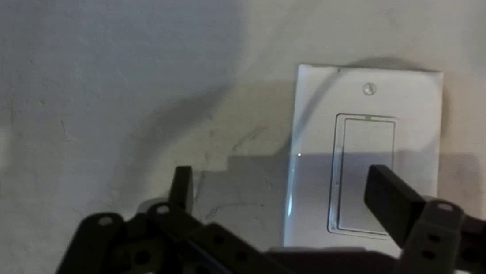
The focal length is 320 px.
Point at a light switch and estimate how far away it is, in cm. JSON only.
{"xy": [363, 147], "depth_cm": 18.2}
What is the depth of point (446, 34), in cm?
18.7
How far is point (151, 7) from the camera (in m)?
0.21
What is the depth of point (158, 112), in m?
0.20
